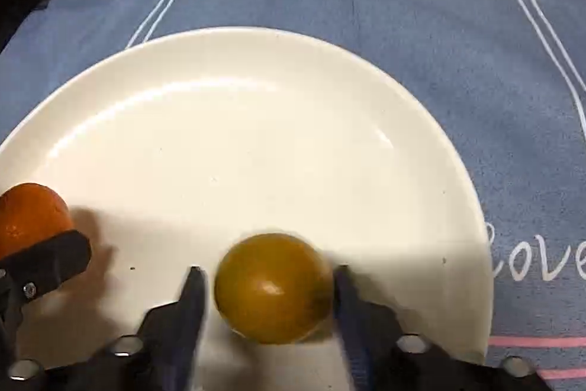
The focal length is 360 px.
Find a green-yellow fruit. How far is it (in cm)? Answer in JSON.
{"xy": [274, 282], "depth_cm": 9.9}
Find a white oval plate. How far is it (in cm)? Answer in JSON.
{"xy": [198, 141], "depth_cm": 18.1}
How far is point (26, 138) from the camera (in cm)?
18.2
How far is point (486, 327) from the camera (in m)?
0.091
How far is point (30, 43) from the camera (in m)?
0.308
